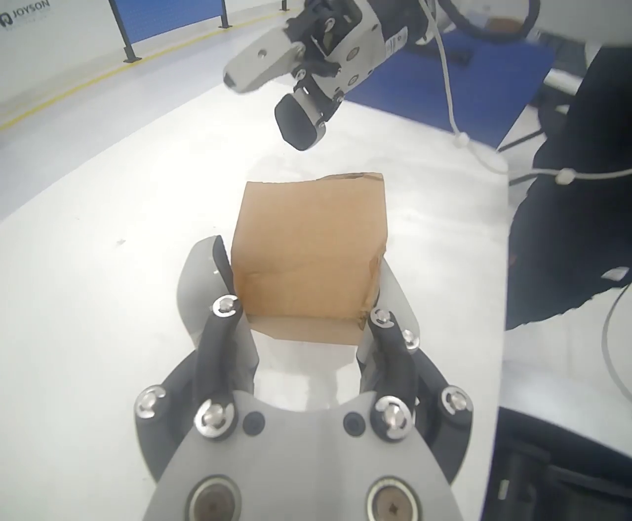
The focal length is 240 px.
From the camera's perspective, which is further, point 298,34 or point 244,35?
point 244,35

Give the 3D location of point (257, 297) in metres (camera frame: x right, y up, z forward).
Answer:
(-0.021, -0.016, 0.104)

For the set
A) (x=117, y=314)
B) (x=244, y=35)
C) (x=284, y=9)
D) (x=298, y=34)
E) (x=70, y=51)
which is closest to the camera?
(x=298, y=34)

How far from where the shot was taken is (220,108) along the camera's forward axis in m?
0.445

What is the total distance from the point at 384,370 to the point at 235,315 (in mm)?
54

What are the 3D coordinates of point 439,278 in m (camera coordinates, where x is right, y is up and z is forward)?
(0.149, -0.020, 0.262)

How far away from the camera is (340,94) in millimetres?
216

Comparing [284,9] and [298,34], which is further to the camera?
[284,9]

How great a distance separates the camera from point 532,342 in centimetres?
89.4

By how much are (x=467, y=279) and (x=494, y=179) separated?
8.63 inches

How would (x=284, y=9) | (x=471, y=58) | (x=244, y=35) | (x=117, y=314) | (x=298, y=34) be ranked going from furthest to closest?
(x=284, y=9)
(x=244, y=35)
(x=471, y=58)
(x=117, y=314)
(x=298, y=34)

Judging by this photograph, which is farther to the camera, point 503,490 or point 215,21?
point 215,21

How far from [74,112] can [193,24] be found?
1911mm

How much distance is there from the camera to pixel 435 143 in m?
0.413

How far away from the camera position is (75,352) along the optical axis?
204 millimetres

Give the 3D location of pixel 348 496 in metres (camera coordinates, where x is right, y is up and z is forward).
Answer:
(0.008, -0.049, 0.046)

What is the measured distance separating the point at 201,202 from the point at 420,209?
0.296 m

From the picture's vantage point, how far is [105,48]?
2.053m

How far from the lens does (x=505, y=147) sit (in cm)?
154.8

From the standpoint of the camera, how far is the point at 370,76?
0.500 metres

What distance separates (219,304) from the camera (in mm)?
90

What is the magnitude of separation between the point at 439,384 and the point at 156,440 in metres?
0.083

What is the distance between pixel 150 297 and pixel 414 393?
10.06 inches
